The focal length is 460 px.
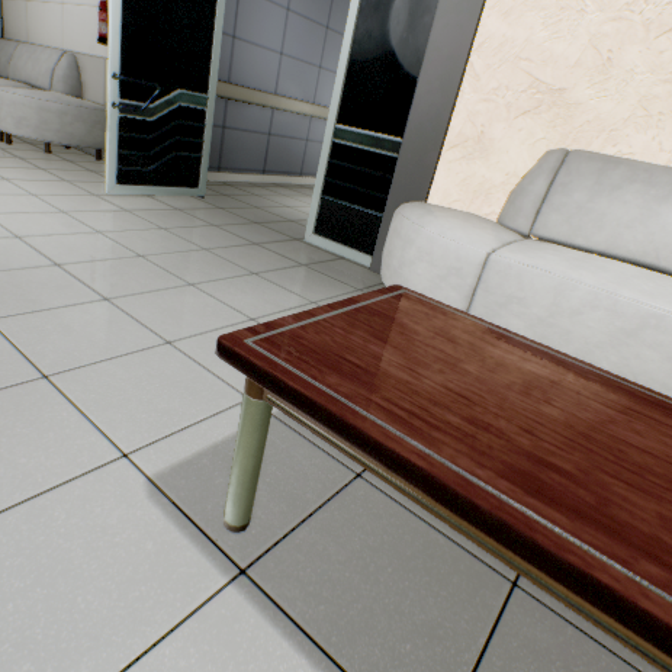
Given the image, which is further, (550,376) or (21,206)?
(21,206)

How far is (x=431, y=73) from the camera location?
2.99 metres

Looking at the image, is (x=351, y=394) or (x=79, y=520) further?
(x=79, y=520)

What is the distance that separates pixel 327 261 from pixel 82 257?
5.60 feet

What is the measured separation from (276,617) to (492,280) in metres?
1.69

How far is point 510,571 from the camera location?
1.30m

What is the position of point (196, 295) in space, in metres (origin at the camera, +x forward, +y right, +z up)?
(2.46, -0.76, 0.22)

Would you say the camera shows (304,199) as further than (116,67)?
Yes

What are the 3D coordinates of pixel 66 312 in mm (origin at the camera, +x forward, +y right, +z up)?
(1985, -1194, 105)

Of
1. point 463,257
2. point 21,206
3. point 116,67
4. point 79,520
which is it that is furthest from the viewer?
point 116,67

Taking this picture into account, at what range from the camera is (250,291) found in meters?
2.69

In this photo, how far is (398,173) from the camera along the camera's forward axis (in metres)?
3.28

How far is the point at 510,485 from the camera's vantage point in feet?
2.47

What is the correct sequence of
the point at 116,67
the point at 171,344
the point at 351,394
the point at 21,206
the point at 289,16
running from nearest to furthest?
1. the point at 351,394
2. the point at 171,344
3. the point at 21,206
4. the point at 116,67
5. the point at 289,16

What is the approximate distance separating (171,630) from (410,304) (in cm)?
101

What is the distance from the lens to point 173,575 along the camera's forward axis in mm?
1052

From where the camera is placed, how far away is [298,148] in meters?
6.75

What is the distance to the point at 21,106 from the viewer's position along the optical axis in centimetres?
480

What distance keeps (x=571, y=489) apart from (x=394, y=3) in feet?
11.3

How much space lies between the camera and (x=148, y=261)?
2.75 metres

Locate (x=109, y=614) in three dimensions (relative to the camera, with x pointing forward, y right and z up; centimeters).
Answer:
(95, -46, -57)

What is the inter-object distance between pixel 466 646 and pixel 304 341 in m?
0.77

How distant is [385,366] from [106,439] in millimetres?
905
